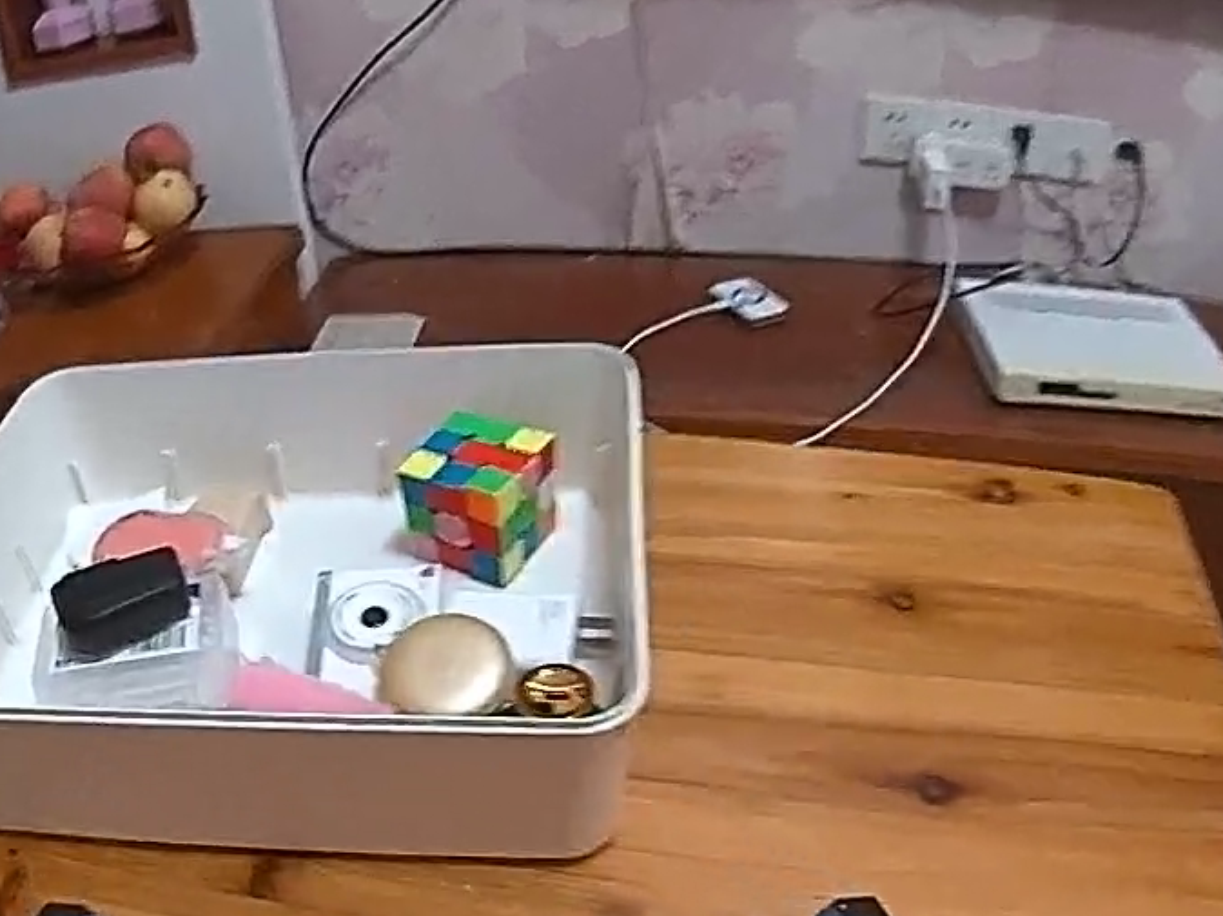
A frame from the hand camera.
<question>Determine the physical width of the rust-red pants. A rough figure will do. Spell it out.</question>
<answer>Rust-red pants not visible</answer>
<question>Find a colour cube and give the pixel.</question>
<answer>x=481, y=497</answer>
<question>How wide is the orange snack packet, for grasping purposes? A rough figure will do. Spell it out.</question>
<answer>No orange snack packet in view</answer>
